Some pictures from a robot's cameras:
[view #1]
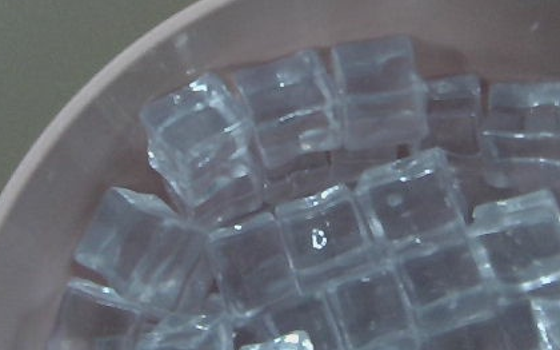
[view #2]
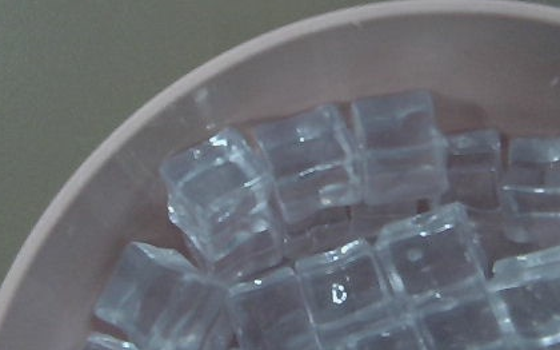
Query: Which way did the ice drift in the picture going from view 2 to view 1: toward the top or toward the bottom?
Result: toward the top
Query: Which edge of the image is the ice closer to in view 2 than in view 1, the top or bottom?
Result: bottom
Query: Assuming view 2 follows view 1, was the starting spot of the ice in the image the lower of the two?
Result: no
